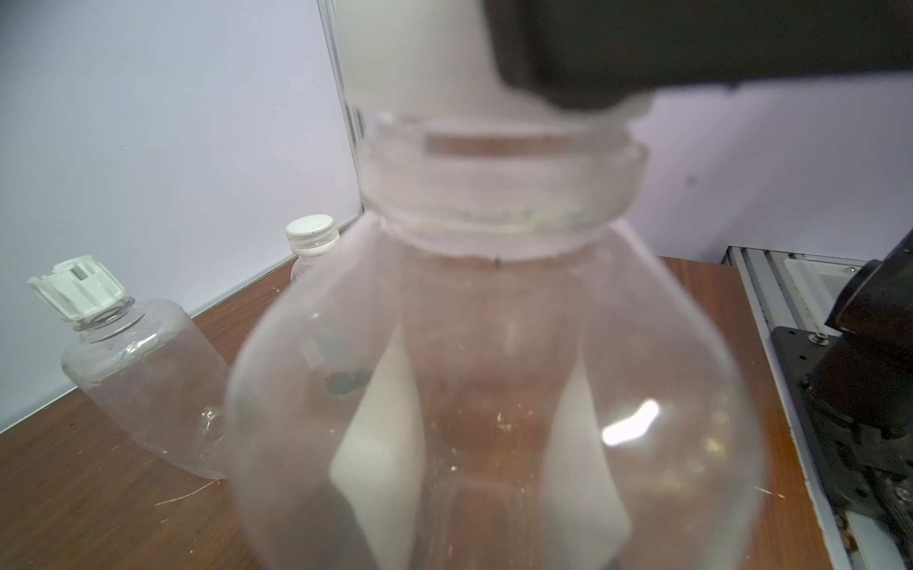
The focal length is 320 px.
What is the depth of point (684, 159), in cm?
45.4
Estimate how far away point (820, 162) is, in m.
0.40
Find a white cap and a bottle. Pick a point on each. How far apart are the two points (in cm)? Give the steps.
White cap: at (312, 234), depth ≈ 25.4 cm
Bottle: at (144, 363), depth ≈ 21.2 cm
Offset in the image plane ≈ 12.8 cm
Depth offset = 25.4 − 21.2 = 4.2 cm
Total distance = √(offset in the image plane² + depth offset²) = √(12.8² + 4.2²) = 13.5 cm
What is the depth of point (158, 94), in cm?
39.2
